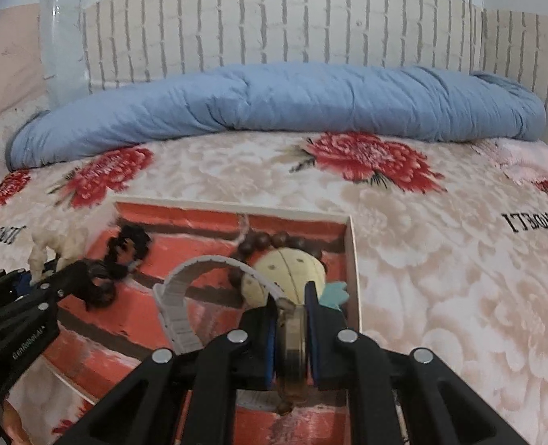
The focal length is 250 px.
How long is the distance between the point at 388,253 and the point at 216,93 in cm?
49.2

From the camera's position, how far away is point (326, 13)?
0.666 metres

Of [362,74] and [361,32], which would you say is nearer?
[362,74]

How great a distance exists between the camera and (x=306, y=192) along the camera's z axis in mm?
340

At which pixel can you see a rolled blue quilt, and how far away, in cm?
(290, 96), 51.0 cm

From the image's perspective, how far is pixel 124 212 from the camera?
1.028ft

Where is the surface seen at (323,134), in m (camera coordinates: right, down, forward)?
(0.111, -0.202, 0.539)

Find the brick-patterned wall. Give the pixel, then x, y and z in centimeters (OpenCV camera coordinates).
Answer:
(273, 20), at (-1.6, -74.9, 69.5)

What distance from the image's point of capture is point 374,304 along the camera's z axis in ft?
0.677

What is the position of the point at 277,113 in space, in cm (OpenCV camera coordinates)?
(0.4, -24.3, 51.8)

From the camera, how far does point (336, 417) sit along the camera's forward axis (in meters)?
0.131

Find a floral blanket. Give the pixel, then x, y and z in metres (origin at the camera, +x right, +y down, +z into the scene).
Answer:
(430, 241), at (0.183, 0.023, 0.249)

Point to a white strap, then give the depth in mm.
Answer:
(178,314), 101 mm

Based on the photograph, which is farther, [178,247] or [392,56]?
[392,56]

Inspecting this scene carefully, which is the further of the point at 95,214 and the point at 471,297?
the point at 95,214

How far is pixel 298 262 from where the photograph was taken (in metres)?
0.179

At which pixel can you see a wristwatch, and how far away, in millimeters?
[290, 346], 76 millimeters

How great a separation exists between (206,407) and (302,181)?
34.1 cm

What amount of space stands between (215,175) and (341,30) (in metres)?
0.805

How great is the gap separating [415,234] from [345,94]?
403 millimetres

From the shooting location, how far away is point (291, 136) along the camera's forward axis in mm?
532

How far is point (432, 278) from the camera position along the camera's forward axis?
0.214 metres
